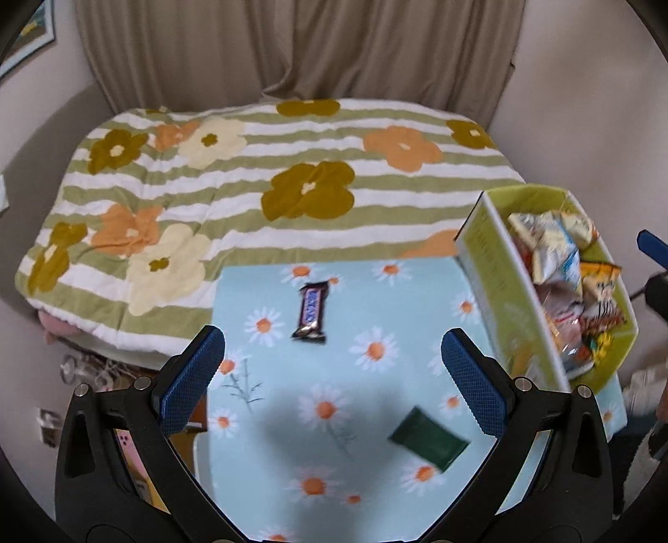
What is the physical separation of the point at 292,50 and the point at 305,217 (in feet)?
2.63

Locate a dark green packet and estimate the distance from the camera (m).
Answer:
(428, 439), 0.255 m

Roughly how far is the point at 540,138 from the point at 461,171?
0.56 m

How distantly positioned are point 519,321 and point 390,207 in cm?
52.9

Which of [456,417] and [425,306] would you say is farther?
[425,306]

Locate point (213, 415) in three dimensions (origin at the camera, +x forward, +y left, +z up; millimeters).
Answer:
(260, 155, -206)

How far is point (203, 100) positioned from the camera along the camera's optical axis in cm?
105.7

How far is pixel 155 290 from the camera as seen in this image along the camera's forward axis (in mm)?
509

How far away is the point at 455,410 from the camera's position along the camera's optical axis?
276mm

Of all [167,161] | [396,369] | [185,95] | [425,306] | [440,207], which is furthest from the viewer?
[185,95]

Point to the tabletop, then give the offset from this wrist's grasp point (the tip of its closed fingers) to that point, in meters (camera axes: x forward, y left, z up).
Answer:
[418,293], offset (0.245, -0.128, -0.020)

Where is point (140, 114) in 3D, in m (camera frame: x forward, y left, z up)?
(0.890, 1.000, 0.734)

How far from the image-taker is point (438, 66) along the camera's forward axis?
39.61 inches

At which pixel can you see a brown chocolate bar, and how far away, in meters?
[311, 311], 0.334 meters

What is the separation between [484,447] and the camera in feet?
0.78

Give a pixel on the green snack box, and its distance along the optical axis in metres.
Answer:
(493, 267), 0.308 metres

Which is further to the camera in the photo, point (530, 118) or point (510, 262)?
point (530, 118)

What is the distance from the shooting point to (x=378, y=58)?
0.97 meters

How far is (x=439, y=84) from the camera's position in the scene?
1.08 m

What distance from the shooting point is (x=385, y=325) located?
34.5cm

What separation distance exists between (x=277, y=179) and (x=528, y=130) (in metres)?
1.22
